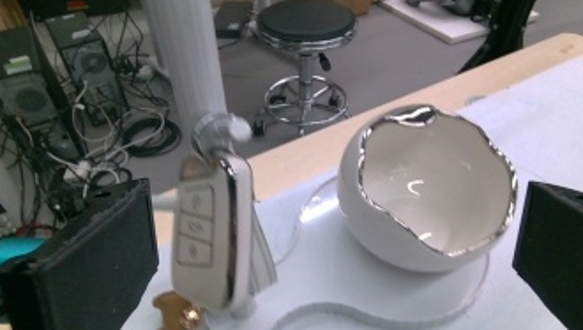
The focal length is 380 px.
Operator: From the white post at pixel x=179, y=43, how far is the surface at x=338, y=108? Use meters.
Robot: Somewhere around 1.320 m.
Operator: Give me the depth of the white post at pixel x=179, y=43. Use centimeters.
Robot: About 14.5 cm.
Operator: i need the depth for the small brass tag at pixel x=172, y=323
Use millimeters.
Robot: Somewhere near 286 mm.
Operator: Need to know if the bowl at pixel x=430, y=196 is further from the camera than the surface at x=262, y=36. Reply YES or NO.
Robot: NO
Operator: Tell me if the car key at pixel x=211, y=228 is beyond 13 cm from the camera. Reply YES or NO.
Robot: YES
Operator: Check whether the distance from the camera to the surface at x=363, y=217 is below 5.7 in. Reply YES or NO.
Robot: NO
